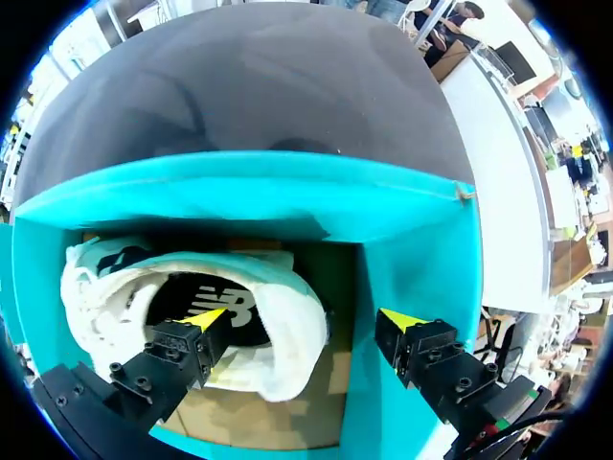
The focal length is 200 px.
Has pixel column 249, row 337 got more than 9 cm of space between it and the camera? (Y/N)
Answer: Y
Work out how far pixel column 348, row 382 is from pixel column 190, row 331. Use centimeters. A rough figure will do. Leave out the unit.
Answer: 19
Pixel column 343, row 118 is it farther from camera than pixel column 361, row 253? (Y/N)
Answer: Y
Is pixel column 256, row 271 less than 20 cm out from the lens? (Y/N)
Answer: Y
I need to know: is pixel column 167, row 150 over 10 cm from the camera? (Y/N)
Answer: Y
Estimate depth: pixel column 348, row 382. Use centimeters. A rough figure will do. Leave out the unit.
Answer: 18
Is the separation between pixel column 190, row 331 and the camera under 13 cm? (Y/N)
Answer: Y
